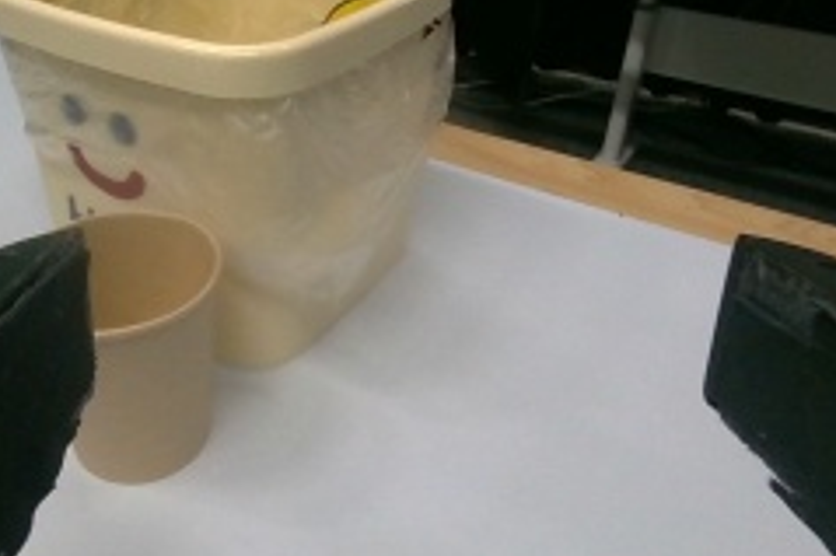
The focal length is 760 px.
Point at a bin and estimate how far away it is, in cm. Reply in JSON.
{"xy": [250, 117], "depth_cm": 25.9}
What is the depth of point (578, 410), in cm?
32.1
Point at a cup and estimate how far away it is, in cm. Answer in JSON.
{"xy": [148, 344], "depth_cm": 24.2}
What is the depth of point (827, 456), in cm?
7.3
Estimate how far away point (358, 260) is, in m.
0.33
